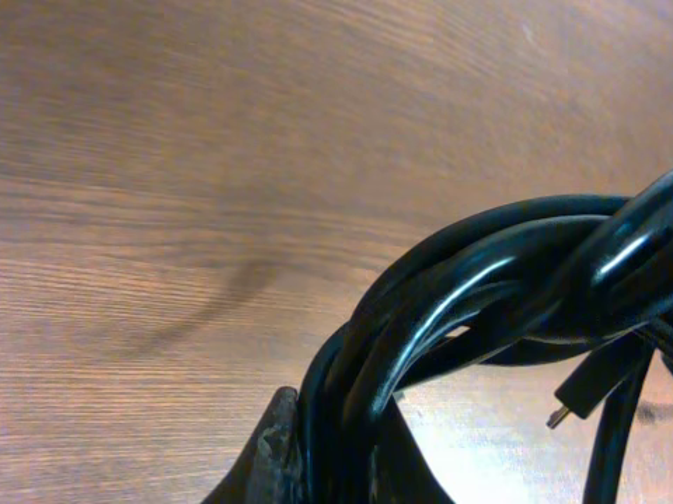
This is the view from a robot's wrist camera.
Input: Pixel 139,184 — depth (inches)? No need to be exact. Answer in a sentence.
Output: The camera is separated from pixel 139,184 by 9 inches.
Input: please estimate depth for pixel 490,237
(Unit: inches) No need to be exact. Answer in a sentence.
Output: Along the camera's viewing axis, pixel 490,237 is 3 inches out.
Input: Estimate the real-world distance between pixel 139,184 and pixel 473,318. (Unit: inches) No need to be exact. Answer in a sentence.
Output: As the crow flies, pixel 139,184 to pixel 473,318 is 8 inches.
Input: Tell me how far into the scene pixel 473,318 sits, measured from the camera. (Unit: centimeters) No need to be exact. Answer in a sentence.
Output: Pixel 473,318 sits 9 centimeters from the camera.
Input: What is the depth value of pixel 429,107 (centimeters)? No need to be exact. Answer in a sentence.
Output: Seen from the camera, pixel 429,107 lies at a depth of 33 centimeters.
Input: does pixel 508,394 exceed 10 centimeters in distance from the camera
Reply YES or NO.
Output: YES
